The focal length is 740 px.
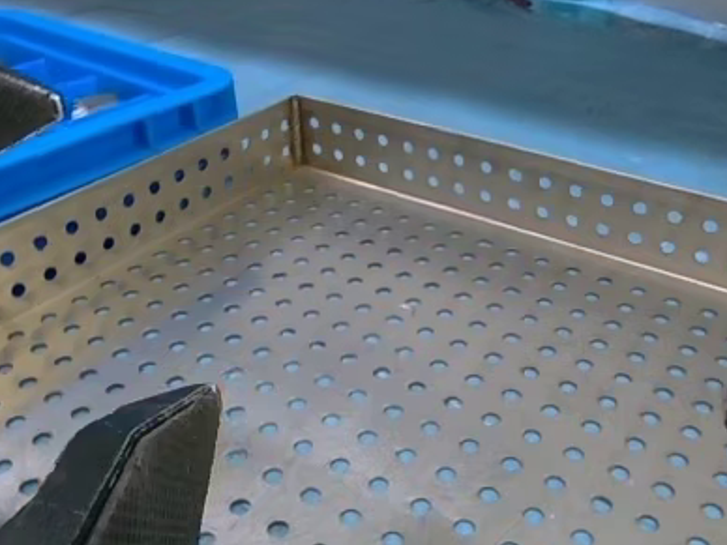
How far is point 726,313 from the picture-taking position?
0.296m

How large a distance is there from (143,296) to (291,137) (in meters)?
0.137

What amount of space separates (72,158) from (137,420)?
0.833 feet

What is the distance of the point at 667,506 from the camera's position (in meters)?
0.216

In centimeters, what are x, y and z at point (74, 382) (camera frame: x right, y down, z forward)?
(-10.5, 4.0, 27.0)

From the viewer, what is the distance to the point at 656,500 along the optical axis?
21.8cm

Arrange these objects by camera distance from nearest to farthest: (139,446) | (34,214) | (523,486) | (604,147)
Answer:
(139,446) → (523,486) → (34,214) → (604,147)

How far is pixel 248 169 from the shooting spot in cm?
39.0

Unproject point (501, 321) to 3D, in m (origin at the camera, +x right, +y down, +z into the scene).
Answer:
(0.055, 0.020, 0.298)

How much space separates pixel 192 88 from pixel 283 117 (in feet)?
0.186

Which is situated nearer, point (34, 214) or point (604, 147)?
point (34, 214)

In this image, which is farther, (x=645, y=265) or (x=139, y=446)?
(x=645, y=265)

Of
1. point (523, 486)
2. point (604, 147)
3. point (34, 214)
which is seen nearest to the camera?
point (523, 486)

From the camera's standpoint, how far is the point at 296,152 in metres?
0.414

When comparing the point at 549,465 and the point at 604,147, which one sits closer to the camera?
the point at 549,465

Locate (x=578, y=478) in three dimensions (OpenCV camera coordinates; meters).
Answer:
(0.067, 0.065, 0.227)

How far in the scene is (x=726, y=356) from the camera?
0.896ft

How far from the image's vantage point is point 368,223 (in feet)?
1.192

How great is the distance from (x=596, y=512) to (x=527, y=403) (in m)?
0.050

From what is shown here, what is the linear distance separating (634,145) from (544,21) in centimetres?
26.9

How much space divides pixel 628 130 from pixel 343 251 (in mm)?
216

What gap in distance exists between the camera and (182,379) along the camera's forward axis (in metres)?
0.273

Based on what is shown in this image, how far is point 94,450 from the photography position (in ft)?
0.245
